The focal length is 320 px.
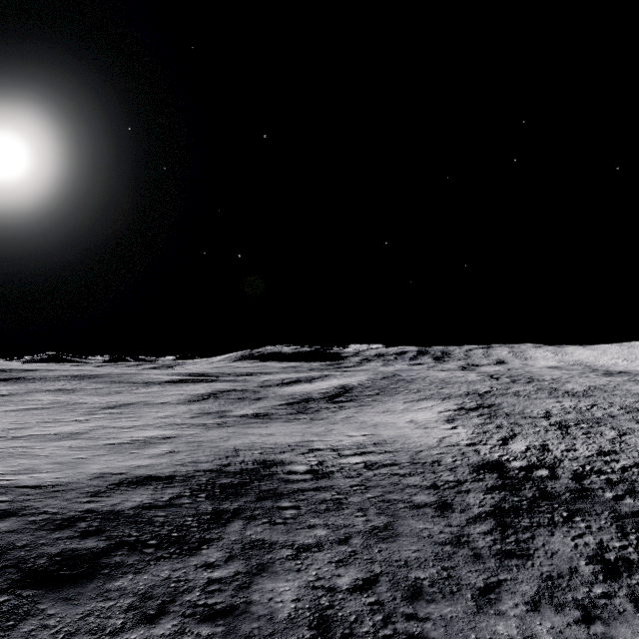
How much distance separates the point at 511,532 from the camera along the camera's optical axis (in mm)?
11664

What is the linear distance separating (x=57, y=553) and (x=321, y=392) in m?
40.6

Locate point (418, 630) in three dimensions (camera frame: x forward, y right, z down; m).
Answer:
(7.24, 2.25, 7.05)

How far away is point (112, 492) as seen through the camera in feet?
40.9

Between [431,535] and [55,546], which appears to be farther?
[431,535]

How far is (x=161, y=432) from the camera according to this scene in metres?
22.9

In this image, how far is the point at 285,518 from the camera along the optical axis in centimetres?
1167

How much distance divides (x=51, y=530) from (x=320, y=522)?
8.33 metres

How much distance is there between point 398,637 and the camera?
7.01 m

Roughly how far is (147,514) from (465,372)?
73.3 meters

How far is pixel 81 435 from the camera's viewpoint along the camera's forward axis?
20750 mm

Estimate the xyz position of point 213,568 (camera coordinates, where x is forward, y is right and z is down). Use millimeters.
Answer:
(8648, -2878, 6743)

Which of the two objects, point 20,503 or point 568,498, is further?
point 568,498

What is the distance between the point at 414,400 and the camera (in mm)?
41688

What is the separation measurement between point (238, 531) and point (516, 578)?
8506mm

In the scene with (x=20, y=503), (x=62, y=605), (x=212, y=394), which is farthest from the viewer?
(x=212, y=394)

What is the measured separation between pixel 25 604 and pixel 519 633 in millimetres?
10974

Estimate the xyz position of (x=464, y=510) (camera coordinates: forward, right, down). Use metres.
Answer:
(13.14, 5.97, 7.86)

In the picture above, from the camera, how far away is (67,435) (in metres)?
20.5

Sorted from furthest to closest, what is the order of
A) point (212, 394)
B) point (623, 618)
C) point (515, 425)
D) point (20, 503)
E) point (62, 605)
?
1. point (212, 394)
2. point (515, 425)
3. point (20, 503)
4. point (623, 618)
5. point (62, 605)

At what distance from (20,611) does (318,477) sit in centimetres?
1119

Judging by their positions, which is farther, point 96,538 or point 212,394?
point 212,394

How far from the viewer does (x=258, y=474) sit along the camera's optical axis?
15.7m
